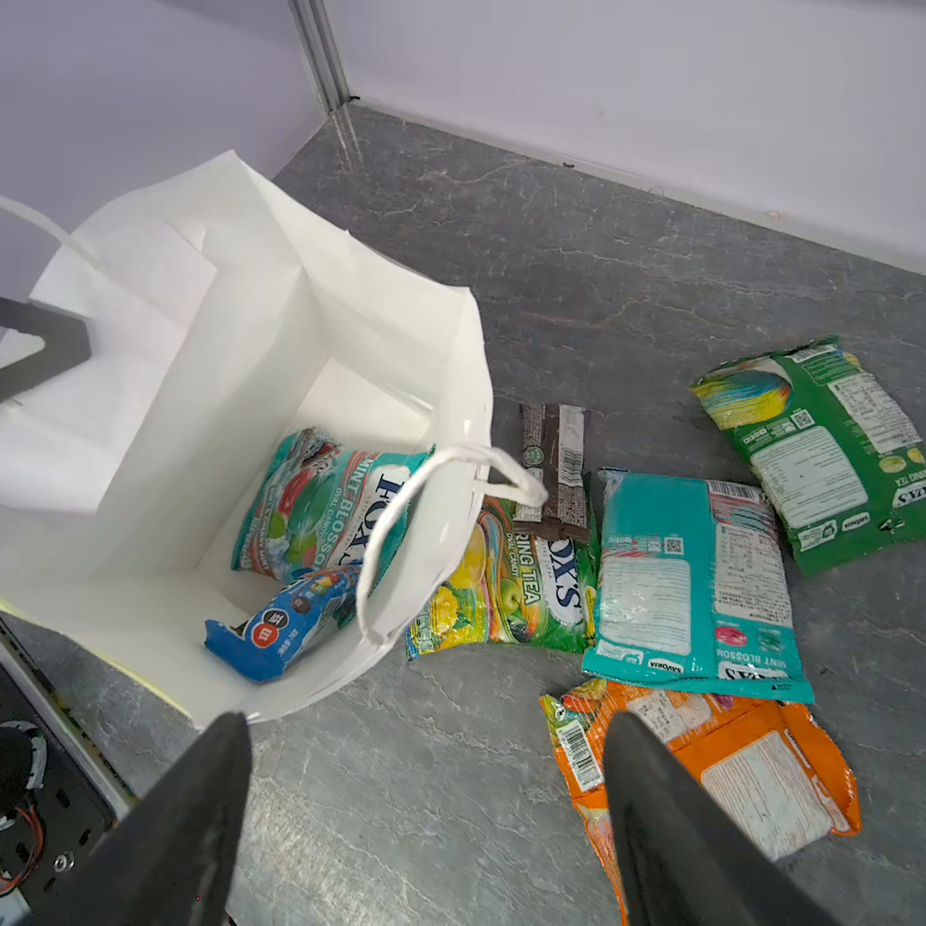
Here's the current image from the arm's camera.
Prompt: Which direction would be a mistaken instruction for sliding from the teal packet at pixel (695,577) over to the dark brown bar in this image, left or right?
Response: right

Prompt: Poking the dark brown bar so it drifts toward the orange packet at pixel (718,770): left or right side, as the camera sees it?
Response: left

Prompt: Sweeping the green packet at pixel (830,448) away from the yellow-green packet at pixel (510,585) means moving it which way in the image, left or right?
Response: right

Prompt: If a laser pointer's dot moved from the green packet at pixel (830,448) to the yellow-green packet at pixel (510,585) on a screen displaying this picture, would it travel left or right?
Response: left

